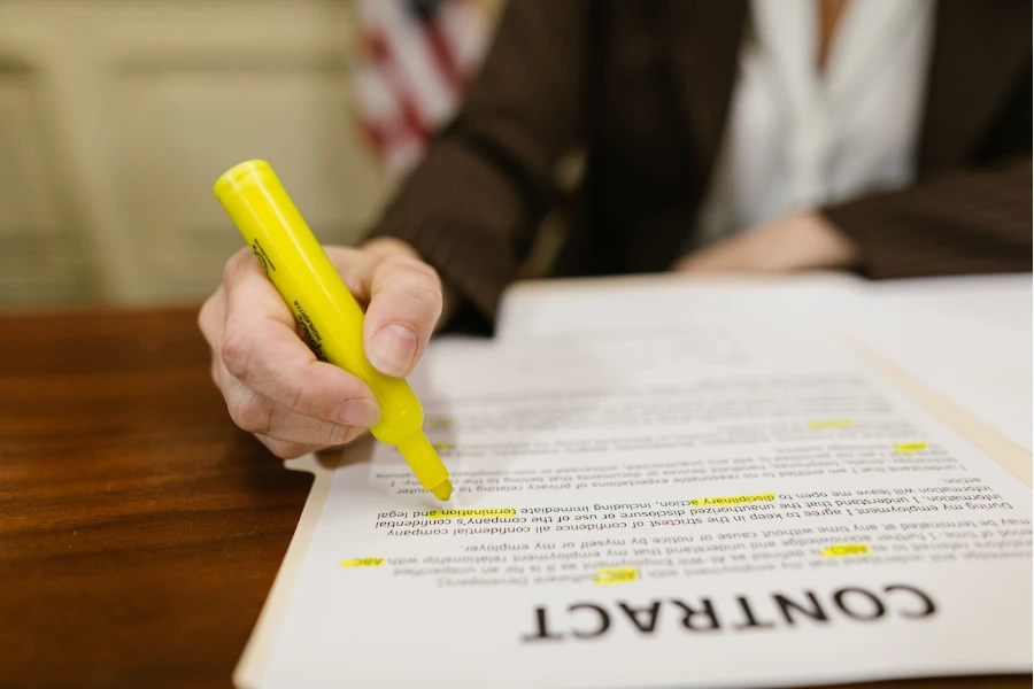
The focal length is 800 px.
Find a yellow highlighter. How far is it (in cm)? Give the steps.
Location: (325, 308)
Endpoints: (233, 168), (447, 498)
Size in the image = √((447 - 233)² + (498 - 168)²) = 393 px
Actual size ≈ 11.3 cm
Distance from the camera = focal length × actual size / size in the image = 800 × 11.3 / 393 = 23.0 cm
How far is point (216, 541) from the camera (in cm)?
22.9
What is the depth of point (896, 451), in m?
0.258
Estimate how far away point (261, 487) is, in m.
0.255
